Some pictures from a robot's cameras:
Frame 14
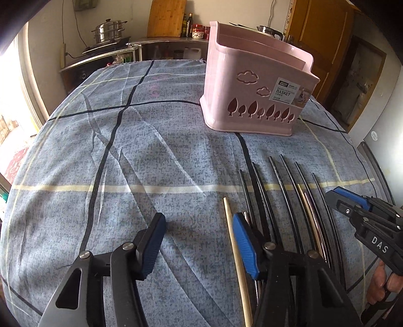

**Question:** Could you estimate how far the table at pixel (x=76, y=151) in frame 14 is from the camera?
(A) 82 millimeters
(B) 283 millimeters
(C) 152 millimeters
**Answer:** C

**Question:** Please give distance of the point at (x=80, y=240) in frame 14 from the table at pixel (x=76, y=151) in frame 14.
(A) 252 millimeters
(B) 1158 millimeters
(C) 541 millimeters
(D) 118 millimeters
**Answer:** D

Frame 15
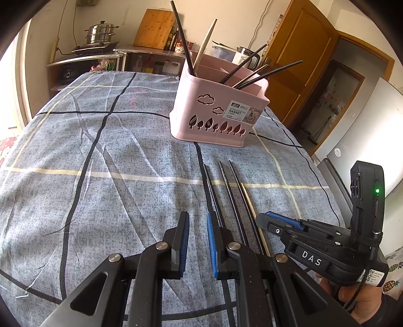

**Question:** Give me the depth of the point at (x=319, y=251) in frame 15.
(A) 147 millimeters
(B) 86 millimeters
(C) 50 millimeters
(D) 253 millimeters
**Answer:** B

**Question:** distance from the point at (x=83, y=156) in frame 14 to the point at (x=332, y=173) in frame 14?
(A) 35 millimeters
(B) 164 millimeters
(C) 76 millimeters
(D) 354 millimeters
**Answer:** D

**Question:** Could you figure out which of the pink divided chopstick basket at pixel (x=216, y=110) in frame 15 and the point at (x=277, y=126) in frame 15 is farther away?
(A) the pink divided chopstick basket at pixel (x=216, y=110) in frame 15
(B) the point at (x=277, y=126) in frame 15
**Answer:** B

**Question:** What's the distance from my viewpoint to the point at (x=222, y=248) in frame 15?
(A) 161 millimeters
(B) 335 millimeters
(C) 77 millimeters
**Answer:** C

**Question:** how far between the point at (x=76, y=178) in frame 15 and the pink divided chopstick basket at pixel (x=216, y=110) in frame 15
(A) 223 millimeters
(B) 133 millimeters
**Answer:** A

